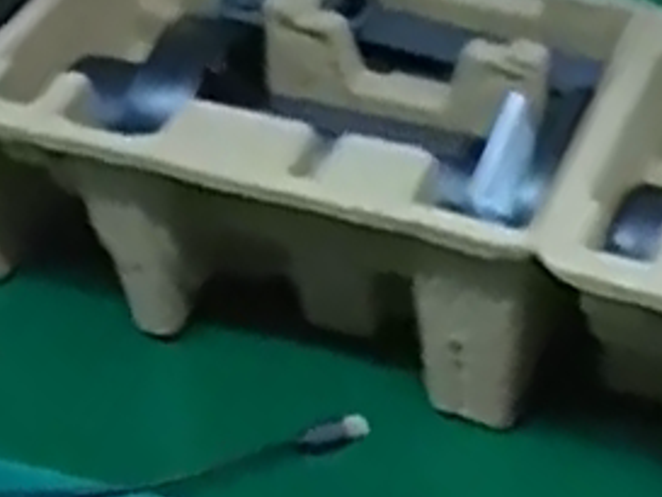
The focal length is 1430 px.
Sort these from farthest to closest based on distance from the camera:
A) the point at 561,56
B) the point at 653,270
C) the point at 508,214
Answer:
the point at 561,56, the point at 508,214, the point at 653,270

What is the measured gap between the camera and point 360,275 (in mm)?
530

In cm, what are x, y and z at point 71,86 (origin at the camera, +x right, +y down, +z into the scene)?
(-9.2, -5.8, 51.2)

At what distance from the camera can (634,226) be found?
473 mm

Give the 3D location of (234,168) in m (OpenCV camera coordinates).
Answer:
(-0.032, -0.027, 0.481)

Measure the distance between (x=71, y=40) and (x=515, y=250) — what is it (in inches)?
8.84

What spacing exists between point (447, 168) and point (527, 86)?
45 mm

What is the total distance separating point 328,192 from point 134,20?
0.187 metres

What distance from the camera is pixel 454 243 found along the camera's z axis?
1.473 ft

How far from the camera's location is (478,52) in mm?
517

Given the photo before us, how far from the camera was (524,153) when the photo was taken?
49.4cm

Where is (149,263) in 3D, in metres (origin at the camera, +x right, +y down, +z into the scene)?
(-0.068, 0.006, 0.534)

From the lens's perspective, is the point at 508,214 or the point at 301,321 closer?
the point at 508,214

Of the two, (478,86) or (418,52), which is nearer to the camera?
(478,86)

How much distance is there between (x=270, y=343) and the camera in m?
0.565

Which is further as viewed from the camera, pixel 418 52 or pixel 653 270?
pixel 418 52

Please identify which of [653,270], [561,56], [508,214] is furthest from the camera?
[561,56]

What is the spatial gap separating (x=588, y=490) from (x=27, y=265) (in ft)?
0.823

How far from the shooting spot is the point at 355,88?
0.555 meters

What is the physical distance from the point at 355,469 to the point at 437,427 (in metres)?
0.035

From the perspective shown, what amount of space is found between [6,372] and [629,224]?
25.9 cm

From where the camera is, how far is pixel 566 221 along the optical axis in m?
0.445

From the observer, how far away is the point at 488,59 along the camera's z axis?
1.696 ft
